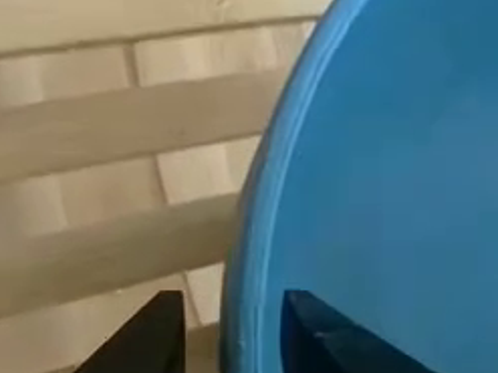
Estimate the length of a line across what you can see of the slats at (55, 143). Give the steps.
Physical size ≈ 1.5 cm
Edges: (48, 100), (61, 170)
Apparent size = √((61 − 48)² + (170 − 100)²) = 71 px
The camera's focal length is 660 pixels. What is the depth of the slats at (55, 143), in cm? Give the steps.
Depth = focal length × physical size / apparent size = 660 × 1.5 / 71 = 13.9 cm
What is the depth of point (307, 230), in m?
0.116
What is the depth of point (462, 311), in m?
0.134
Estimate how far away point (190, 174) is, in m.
0.326
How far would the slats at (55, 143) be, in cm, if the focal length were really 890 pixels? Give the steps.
Depth = focal length × physical size / apparent size = 890 × 1.5 / 71 = 18.8 cm
